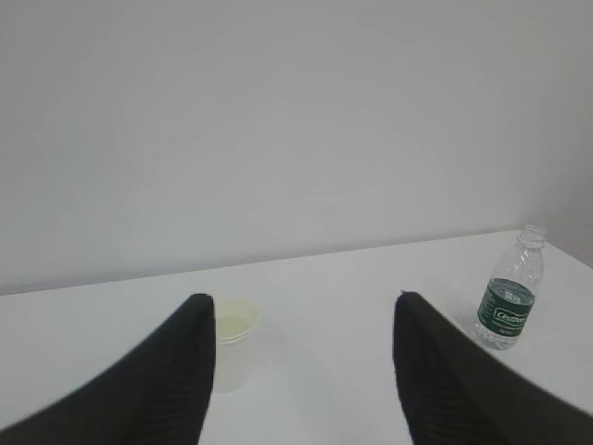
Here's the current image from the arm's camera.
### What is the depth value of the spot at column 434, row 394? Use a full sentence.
In this image, the depth of the spot at column 434, row 394 is roughly 9.0 centimetres.

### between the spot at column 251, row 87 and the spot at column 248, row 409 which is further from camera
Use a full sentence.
Of the spot at column 251, row 87 and the spot at column 248, row 409, the more remote from the camera is the spot at column 251, row 87.

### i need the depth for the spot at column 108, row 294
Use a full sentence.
Along the camera's viewing axis, the spot at column 108, row 294 is 65.0 centimetres out.

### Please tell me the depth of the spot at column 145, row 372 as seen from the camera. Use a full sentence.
The distance from the camera to the spot at column 145, row 372 is 8.2 centimetres.

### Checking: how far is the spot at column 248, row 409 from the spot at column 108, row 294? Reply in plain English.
Straight-line distance, the spot at column 248, row 409 to the spot at column 108, row 294: 28.1 centimetres.

